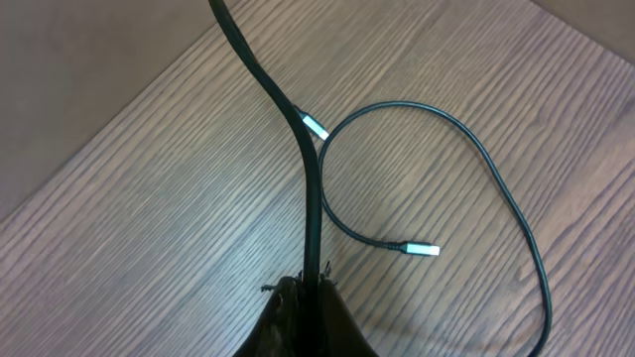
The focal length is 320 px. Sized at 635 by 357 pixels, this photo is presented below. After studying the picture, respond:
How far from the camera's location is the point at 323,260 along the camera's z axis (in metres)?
0.278

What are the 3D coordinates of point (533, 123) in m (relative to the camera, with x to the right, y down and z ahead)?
(0.213, -0.052, 0.310)

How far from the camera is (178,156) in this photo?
0.299 metres

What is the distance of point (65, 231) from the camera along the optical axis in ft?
0.922

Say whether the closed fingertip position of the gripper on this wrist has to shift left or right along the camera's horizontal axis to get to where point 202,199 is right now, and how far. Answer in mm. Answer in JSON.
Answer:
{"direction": "left", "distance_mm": 100}

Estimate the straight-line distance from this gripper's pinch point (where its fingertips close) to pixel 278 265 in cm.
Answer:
18.9

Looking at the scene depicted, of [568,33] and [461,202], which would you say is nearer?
[461,202]

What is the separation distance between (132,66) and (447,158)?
0.300m

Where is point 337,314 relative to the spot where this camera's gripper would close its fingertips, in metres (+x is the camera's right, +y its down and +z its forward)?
(0.005, -0.005, -0.026)

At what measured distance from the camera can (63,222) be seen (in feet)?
0.928

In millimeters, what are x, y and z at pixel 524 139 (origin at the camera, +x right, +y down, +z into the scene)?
(201, -36, 306)

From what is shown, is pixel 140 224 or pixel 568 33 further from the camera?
pixel 568 33

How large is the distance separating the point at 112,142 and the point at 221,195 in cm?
11.8

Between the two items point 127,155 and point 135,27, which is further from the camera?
point 127,155

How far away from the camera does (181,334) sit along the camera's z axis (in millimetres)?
262

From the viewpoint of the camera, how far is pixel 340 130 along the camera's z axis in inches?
12.08

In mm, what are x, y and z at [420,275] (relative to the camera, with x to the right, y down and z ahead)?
(91, 84, 276)

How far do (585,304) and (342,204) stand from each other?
22.2cm

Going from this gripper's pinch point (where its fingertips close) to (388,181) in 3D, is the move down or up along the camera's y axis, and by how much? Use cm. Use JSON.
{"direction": "up", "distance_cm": 3.0}

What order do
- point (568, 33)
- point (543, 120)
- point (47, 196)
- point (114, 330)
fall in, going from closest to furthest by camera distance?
point (114, 330) < point (47, 196) < point (543, 120) < point (568, 33)

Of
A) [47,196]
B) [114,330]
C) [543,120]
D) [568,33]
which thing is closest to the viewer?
[114,330]

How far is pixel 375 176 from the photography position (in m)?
0.296

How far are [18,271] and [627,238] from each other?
0.532 meters

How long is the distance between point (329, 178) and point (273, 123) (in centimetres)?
7.6

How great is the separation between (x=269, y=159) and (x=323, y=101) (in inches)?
3.06

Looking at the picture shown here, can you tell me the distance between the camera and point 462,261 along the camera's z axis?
0.279 metres

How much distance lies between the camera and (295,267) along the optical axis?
278mm
